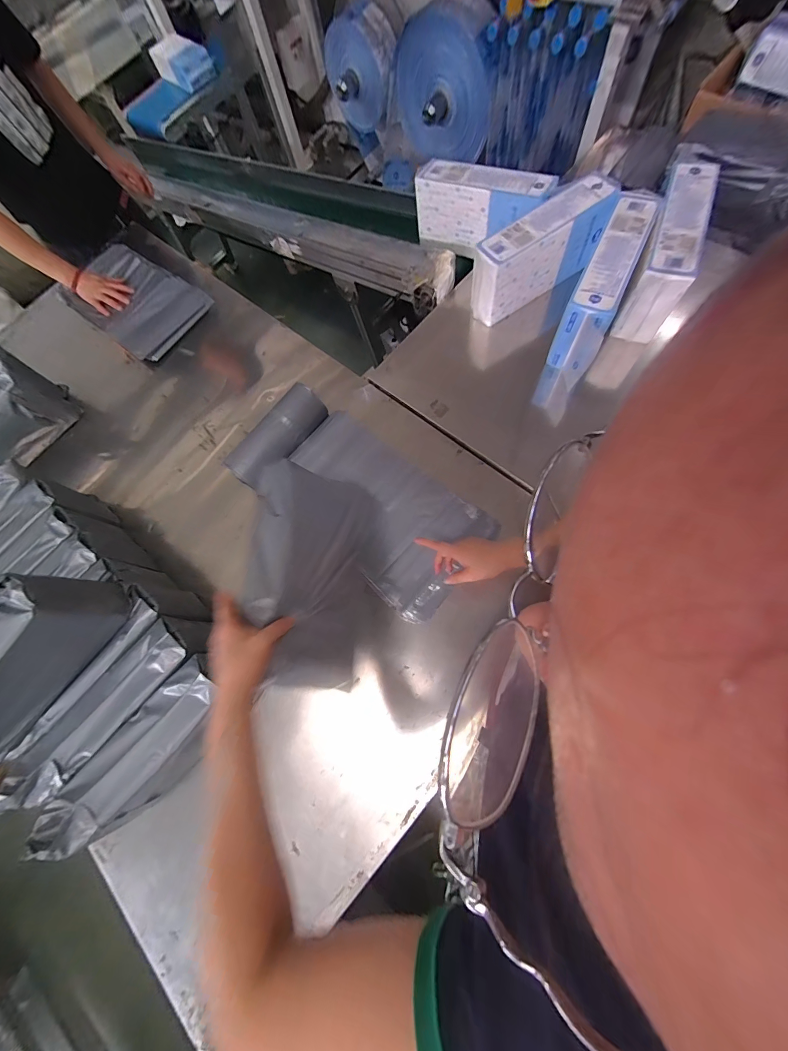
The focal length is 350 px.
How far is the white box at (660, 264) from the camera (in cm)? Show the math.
Opposite edges: (705, 161), (639, 343)
Physical span ≈ 42.0 cm
Span in the image = √((705 − 639)² + (343 − 161)²) = 194 px
Distance = focal length × physical span / span in the image = 350 × 42.0 / 194 = 75.8 cm
